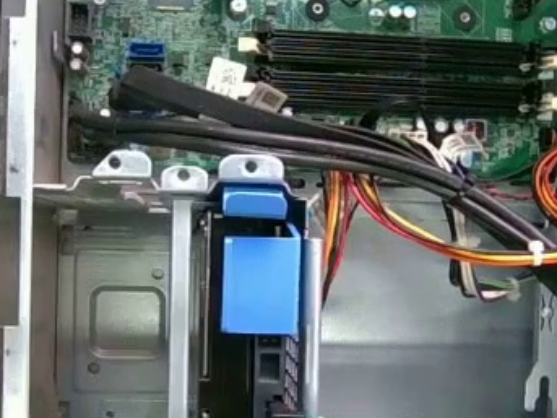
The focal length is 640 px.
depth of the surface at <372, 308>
It's roughly 33.7 cm from the lens.
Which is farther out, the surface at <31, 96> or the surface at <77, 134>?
The surface at <77, 134> is the farther one.
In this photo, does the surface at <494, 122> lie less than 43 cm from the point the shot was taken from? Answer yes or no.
yes
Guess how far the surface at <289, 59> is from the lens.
31.3 cm from the camera.
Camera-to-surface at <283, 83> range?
Close to 31.3 cm.
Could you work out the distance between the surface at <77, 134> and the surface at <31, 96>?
The distance is about 14.0 cm.
